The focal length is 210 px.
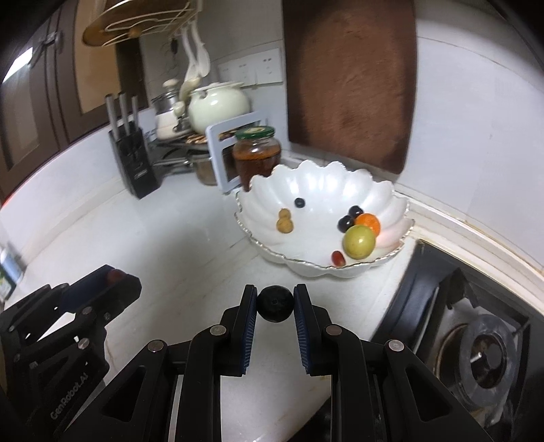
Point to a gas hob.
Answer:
(486, 337)

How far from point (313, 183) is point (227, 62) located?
0.448 metres

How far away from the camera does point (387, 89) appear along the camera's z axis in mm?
241

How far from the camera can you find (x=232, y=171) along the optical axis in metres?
0.458

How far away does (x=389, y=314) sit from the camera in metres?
0.225

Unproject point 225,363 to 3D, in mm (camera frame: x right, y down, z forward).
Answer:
(-18, 48, 65)

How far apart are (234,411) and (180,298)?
0.577 ft

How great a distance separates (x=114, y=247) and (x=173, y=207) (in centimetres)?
17.6

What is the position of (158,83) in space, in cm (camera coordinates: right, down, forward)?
(-42.0, -54.4, 52.4)

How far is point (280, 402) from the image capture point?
0.537ft

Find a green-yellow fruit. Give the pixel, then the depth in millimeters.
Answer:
[359, 242], 268 millimeters

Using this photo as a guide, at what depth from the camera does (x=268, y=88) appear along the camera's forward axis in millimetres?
429

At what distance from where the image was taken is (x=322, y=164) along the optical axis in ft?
1.515

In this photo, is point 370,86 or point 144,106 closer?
point 370,86

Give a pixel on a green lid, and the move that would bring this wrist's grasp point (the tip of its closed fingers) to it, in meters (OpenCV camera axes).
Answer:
[255, 133], offset (-0.039, -0.228, 0.237)

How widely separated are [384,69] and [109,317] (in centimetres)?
43.2

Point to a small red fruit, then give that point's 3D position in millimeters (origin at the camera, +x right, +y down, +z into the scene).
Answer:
[337,258], at (88, 35, 284)

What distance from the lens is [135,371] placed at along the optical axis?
0.048 meters

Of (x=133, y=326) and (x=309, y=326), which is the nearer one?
(x=309, y=326)

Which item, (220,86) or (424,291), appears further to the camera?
(220,86)

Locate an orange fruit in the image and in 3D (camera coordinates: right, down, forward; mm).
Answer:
(369, 222), at (144, -18, 299)

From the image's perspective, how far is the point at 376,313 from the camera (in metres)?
0.232

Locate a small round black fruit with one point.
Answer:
[274,303]
